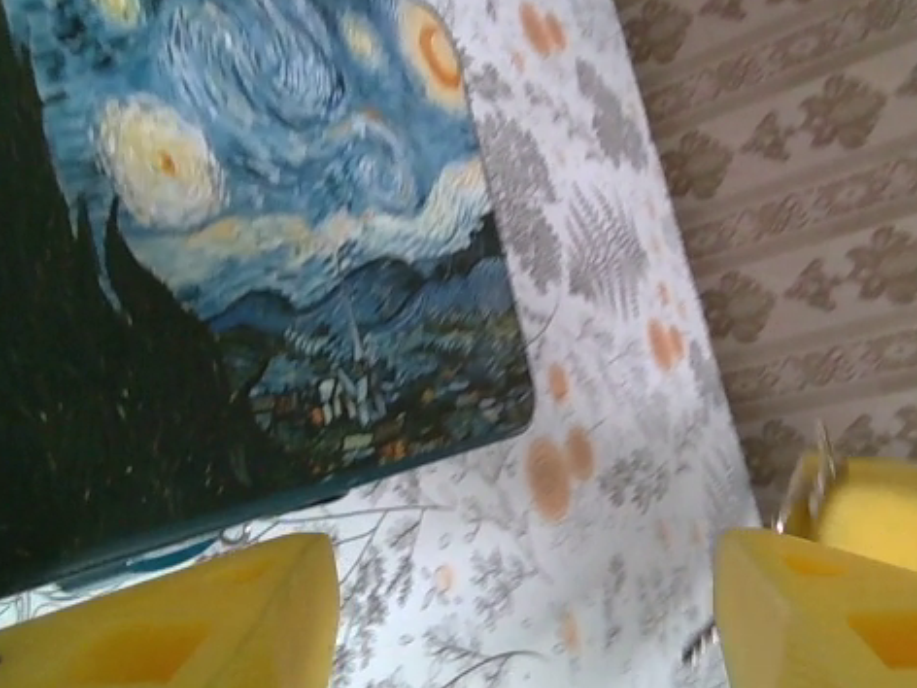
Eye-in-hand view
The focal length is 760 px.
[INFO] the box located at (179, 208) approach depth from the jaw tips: 51 millimeters
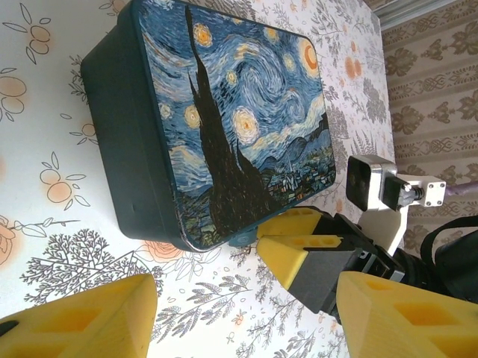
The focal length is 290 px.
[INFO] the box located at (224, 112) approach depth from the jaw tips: 95 millimeters
